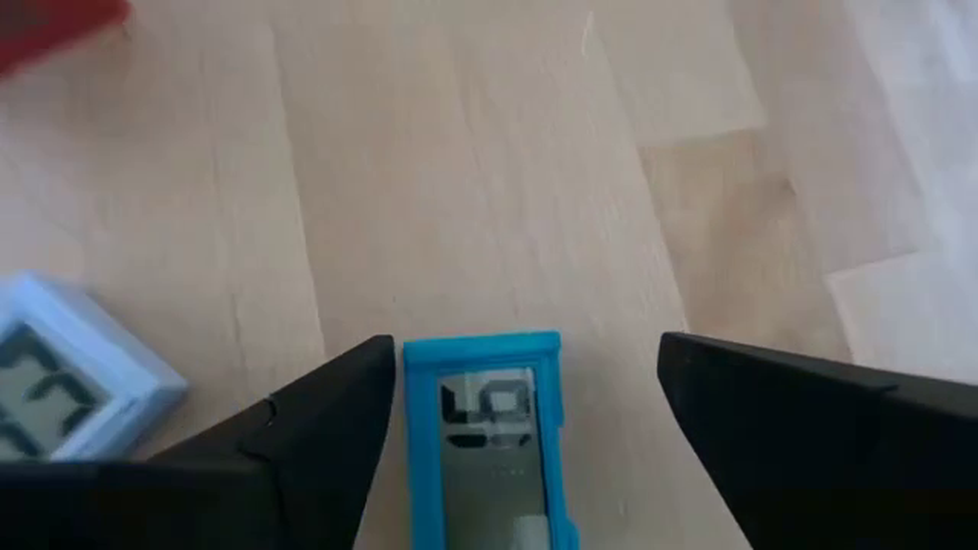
quick check: the blue clock @ column 488, row 440 left or right of the tool tip
left
depth of the blue clock @ column 488, row 440
[millimetres]
106mm
From the end effector's own viewpoint, up or down to point at the blue clock @ column 488, row 440?
down
